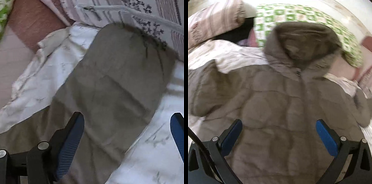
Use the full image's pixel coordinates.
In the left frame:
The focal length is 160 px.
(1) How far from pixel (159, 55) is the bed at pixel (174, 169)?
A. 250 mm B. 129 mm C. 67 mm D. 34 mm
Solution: B
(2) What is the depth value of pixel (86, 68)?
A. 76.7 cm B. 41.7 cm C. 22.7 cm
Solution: C
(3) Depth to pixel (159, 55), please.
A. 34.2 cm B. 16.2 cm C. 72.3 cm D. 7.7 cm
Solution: B
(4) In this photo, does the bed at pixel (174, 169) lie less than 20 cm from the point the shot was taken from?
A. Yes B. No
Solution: A
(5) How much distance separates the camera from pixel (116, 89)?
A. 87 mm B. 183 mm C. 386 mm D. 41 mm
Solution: B
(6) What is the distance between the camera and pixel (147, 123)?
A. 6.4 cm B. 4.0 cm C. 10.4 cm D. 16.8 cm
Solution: D
